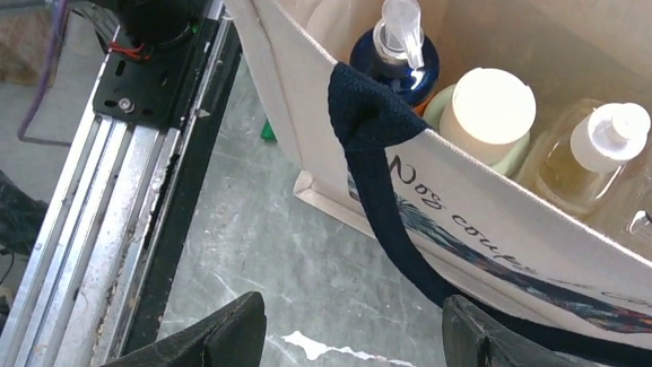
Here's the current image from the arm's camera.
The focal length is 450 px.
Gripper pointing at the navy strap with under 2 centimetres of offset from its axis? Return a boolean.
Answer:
False
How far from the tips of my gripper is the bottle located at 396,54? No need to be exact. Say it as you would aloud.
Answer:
Fifteen centimetres
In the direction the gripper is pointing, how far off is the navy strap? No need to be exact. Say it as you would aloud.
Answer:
Four centimetres
